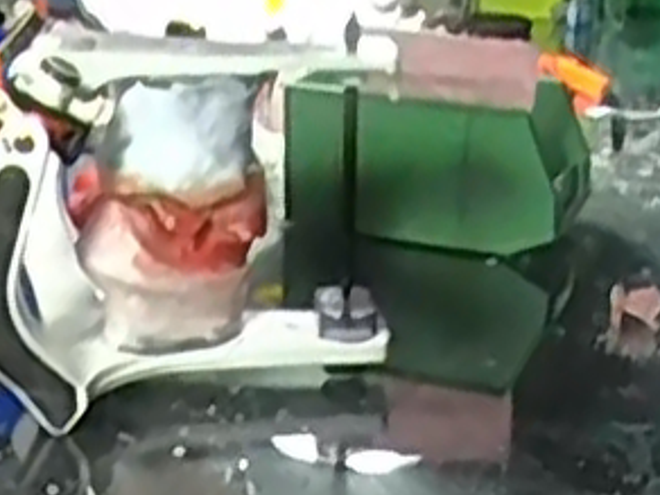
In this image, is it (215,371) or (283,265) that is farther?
(283,265)

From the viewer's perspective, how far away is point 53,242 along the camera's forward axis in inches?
25.00

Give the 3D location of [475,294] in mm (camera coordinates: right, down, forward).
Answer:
(84, 27, 778)

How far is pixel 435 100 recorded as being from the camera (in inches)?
30.77

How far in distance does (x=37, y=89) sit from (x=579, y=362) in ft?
0.969

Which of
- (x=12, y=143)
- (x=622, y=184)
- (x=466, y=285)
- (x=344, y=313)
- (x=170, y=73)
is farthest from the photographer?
(x=622, y=184)

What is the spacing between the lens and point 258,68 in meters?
0.548

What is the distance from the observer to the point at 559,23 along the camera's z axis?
5.442 ft

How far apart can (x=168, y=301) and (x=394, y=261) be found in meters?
0.237

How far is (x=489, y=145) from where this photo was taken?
2.530 feet

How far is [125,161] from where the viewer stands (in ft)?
1.801

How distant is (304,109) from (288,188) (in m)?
0.054

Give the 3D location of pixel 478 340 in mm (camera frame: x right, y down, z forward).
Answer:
(88, 55, 797)

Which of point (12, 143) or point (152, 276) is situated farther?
point (152, 276)

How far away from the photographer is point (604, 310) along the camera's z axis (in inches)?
26.82

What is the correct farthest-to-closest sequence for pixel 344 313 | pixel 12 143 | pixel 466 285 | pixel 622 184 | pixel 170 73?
pixel 622 184, pixel 466 285, pixel 344 313, pixel 170 73, pixel 12 143

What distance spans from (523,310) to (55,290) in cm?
28.3

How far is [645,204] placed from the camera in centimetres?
89.6

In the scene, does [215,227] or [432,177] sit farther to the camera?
[432,177]

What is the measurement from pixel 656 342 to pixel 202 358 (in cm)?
22.9

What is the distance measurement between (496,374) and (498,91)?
6.80 inches

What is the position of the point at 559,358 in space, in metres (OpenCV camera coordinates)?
(0.112, 0.054, 0.655)

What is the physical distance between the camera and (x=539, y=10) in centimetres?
164.3
